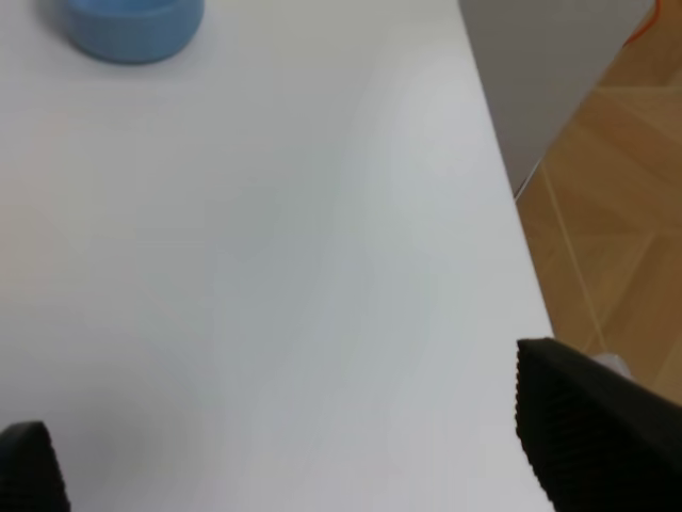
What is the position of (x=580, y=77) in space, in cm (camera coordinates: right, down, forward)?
(30.8, -23.3, 82.6)

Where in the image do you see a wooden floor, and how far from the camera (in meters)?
(607, 203), 1.417 meters

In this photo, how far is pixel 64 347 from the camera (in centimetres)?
34.9

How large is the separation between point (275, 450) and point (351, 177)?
179 mm

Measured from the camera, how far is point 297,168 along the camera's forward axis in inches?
16.44

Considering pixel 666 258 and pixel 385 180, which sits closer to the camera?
pixel 385 180

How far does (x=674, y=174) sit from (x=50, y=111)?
1406 mm

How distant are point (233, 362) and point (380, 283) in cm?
9.6

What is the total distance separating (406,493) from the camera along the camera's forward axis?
0.32 metres

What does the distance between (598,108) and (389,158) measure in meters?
1.31

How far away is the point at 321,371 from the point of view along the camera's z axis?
1.141 ft

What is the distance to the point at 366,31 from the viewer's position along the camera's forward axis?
485 mm

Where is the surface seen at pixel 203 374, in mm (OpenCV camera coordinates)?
(-72, 61, 344)

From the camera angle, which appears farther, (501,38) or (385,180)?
(501,38)

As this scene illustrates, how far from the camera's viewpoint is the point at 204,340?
35.4 cm

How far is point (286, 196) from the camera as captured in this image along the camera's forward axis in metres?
0.41

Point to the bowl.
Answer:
[134, 28]

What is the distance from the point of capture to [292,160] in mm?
420

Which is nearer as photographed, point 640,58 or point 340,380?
point 340,380
